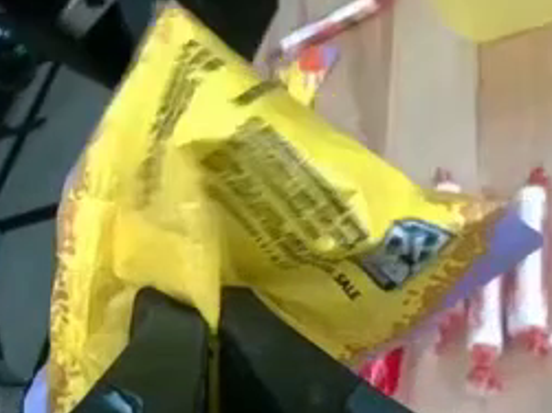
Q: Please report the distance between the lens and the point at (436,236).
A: 3.9in
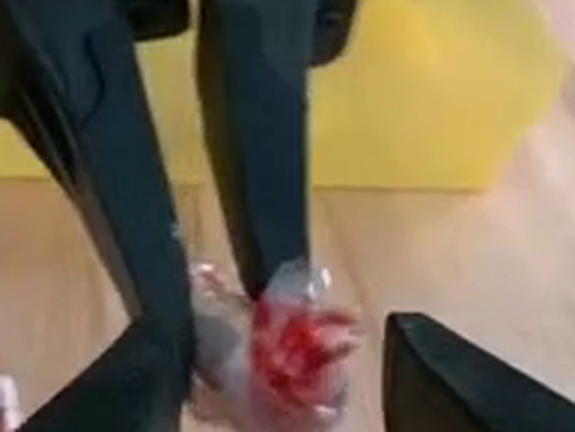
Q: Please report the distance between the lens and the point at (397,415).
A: 4.2in
